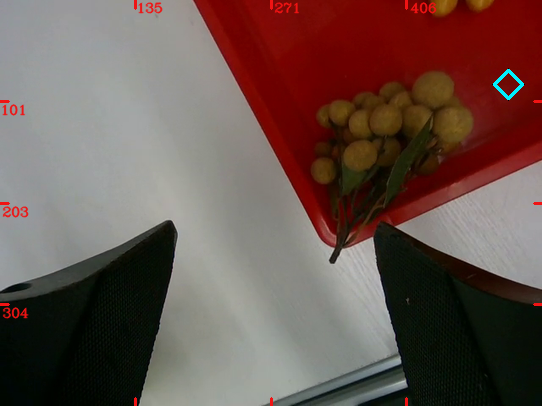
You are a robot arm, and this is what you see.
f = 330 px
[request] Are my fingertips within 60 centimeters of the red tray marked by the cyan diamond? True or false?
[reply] true
